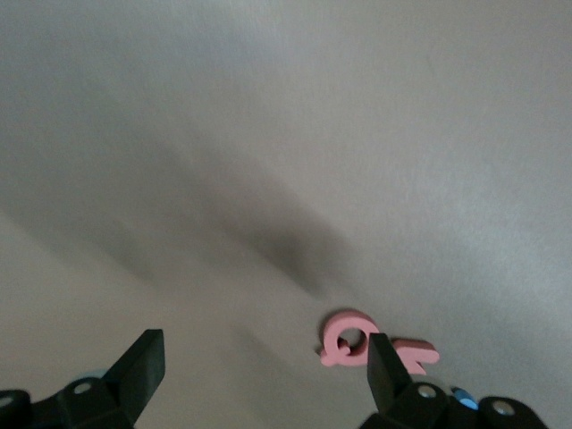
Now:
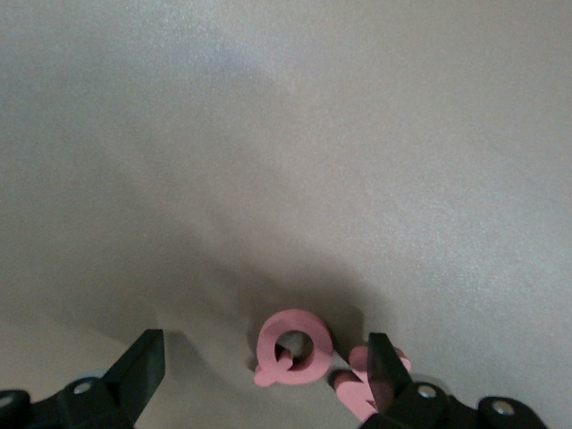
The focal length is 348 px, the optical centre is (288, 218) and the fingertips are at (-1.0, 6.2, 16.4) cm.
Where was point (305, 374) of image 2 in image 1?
[359, 359]
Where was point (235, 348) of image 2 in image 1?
[306, 338]
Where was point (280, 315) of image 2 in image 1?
[341, 316]
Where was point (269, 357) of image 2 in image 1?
[332, 345]
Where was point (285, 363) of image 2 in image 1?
[344, 350]
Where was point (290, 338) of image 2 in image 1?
[348, 332]
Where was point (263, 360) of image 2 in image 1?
[327, 347]
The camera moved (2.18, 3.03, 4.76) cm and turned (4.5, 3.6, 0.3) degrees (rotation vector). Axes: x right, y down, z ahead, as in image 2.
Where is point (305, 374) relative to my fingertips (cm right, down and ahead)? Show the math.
Same point in image 1: (359, 359)
Lens distortion: small
Without the rotation = (359, 359) rotated by (-4.5, -3.6, -0.3) degrees = (339, 390)
Shift in x = 339 - 305 = 34 px
Pixels from centre = 339 - 288 = 51 px
Depth = (focal length × move right - pixels from centre × move ahead) / shift = (348 × 2.18 - 51 × 4.76) / 34 = (758.64 - 242.76) / 34 = 515.88 / 34 = 15.2 cm
Right of the camera = (x - centre x) × depth / focal length = (305 - 288) × 15.2 / 348 = 0.7 cm
Down from the camera = (y - centre y) × depth / focal length = (374 - 218) × 15.2 / 348 = 6.8 cm
From the fingertips = (right, down, depth) - fingertips = (0.7, 6.8, 15.2) - (-1.0, 6.2, 16.4) = (1.7, 0.6, -1.2) cm
If I closed now, would that point be between the fingertips? yes
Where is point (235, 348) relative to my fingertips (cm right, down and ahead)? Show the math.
Same point in image 1: (306, 338)
Lens distortion: small
Without the rotation = (306, 338) rotated by (-4.5, -3.6, -0.3) degrees = (285, 369)
Shift in x = 285 - 235 = 50 px
Pixels from centre = 285 - 288 = -3 px
Depth = (focal length × move right - pixels from centre × move ahead) / shift = (348 × 2.18 - (-3) × 4.76) / 50 = (758.64 - (-14.28)) / 50 = 772.92 / 50 = 15.5 cm
Right of the camera = (x - centre x) × depth / focal length = (235 - 288) × 15.5 / 348 = -2.4 cm
Down from the camera = (y - centre y) × depth / focal length = (348 - 218) × 15.5 / 348 = 5.8 cm
From the fingertips = (right, down, depth) - fingertips = (-2.4, 5.8, 15.5) - (-1.0, 6.2, 16.4) = (-1.4, -0.4, -0.9) cm
If I closed now, would that point be between the fingertips? yes
